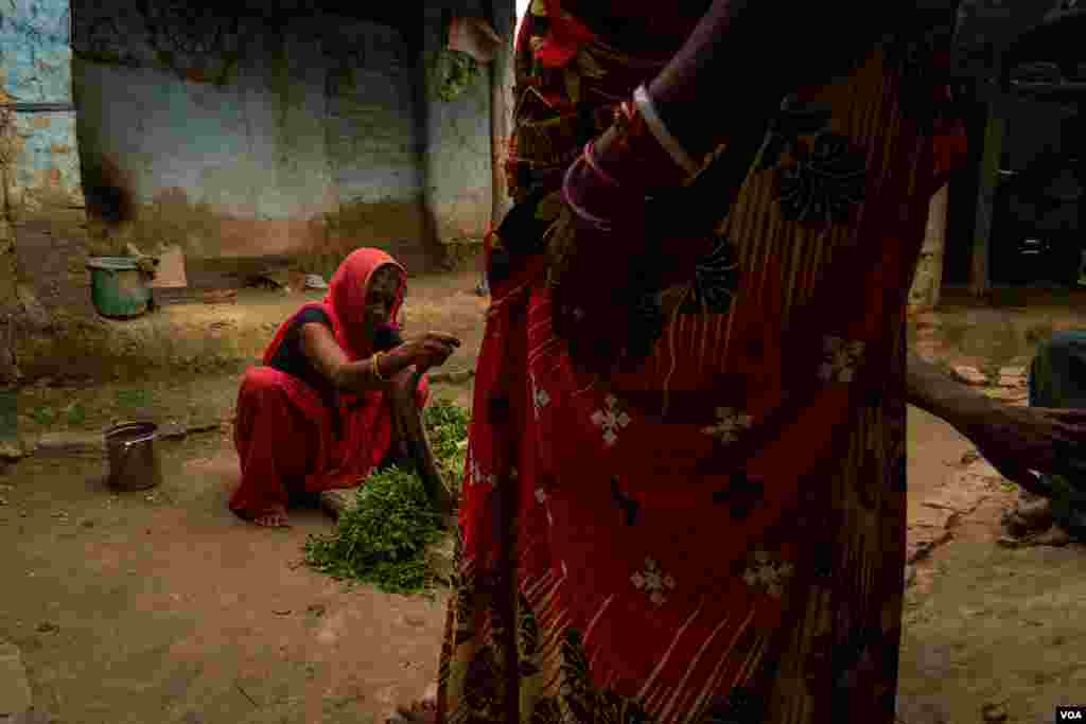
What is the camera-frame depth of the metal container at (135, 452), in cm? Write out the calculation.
Edges: (132, 420), (132, 492)
True size across the view ≈ 35.7 cm
Size in the image = 492 - 420 = 72 px
Focal length ≈ 850 px
Distance = focal length · true size / size in the image = 850 · 35.7 / 72 = 421.5 cm
